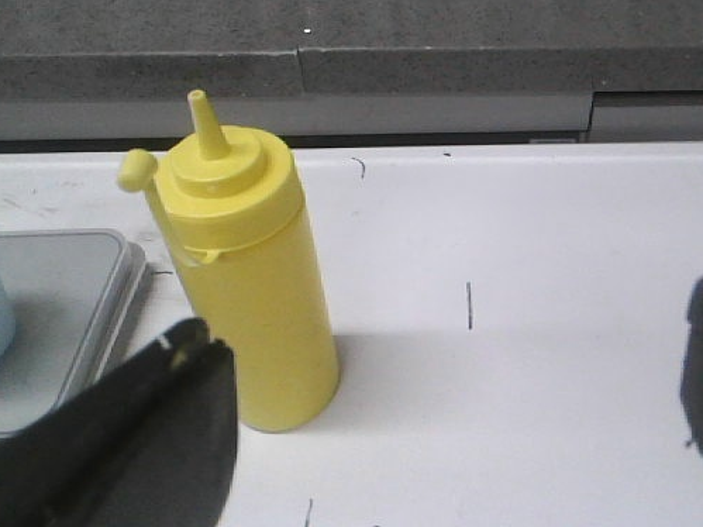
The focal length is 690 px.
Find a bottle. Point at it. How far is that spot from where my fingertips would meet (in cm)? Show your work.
Where the fingertips would meet: at (457, 363), depth ≈ 11.7 cm
Bottle: at (226, 199), depth ≈ 28.0 cm
Ahead = object depth - fingertip depth = 28.0 - 11.7 = 16.3 cm
Right of the fingertips ≈ -8.9 cm
Down from the fingertips ≈ -2.1 cm
Distance = √(ahead² + right² + down²) = √(16.3² + (-8.9)² + (-2.1)²) = 18.7 cm
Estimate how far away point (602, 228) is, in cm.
49.4
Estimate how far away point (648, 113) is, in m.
0.56
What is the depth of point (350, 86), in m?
0.53
